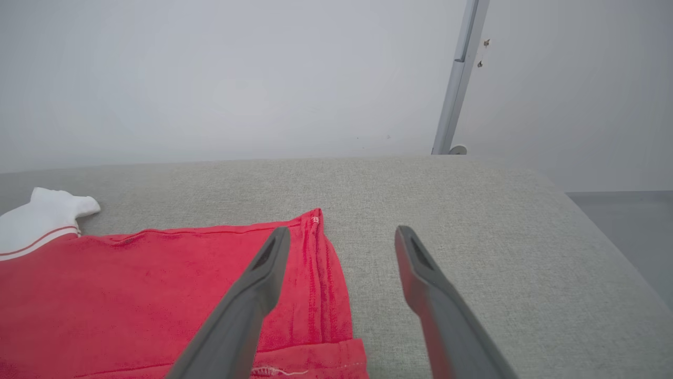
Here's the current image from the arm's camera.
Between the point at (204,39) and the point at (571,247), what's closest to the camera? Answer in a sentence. It's the point at (571,247).
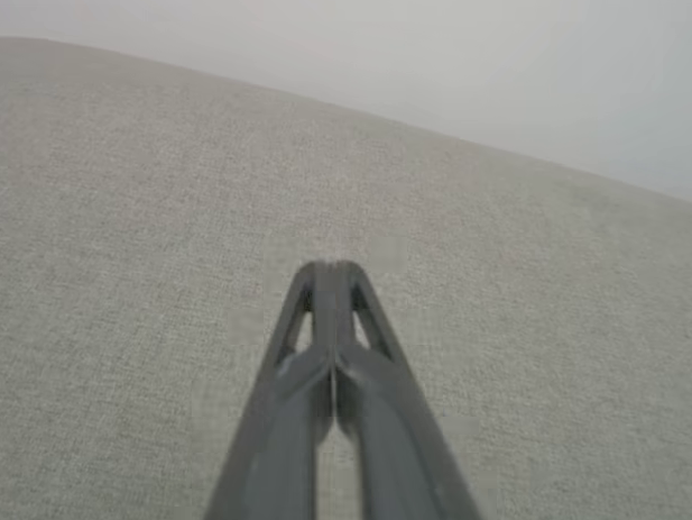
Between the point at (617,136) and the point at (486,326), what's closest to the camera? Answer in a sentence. It's the point at (486,326).
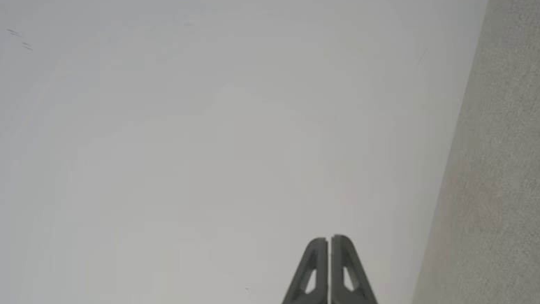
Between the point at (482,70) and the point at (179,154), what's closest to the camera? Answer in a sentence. It's the point at (482,70).
